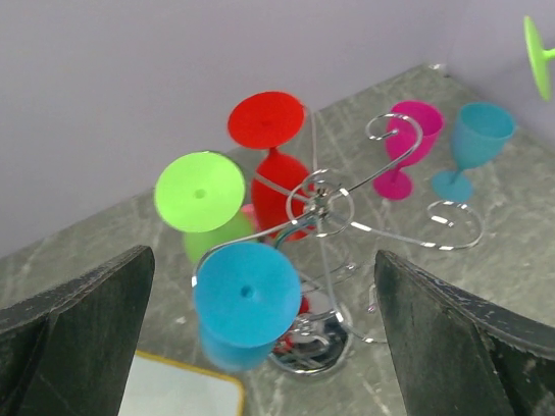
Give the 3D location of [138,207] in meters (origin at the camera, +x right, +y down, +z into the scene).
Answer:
(-0.260, -0.001, 0.736)

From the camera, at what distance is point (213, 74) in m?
0.665

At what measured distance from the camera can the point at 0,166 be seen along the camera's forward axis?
563 millimetres

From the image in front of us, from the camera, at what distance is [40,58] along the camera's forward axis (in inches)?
19.51

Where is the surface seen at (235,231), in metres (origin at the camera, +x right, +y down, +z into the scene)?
(-0.042, 0.023, 0.393)

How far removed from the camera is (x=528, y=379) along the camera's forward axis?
62 mm

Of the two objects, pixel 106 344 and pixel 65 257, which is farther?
pixel 65 257

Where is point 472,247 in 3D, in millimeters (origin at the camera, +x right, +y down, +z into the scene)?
(330, 66, 681)

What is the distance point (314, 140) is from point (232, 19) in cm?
29.3

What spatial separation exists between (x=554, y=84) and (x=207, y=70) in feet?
2.216

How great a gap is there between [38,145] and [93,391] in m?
0.583

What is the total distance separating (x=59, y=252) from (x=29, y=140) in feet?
0.701

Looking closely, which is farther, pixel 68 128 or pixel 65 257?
pixel 65 257

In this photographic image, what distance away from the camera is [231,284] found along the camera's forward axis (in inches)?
11.10

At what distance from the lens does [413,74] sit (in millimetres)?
955

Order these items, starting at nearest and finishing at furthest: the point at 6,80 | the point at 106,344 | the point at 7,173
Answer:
the point at 106,344
the point at 6,80
the point at 7,173

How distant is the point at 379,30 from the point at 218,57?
0.361m

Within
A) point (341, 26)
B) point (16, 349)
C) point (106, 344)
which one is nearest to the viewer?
point (16, 349)

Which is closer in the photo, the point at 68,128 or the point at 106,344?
the point at 106,344

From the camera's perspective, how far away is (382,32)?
81.9cm

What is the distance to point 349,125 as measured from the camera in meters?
0.855

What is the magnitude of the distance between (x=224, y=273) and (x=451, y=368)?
0.691ft

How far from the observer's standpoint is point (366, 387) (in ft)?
1.815
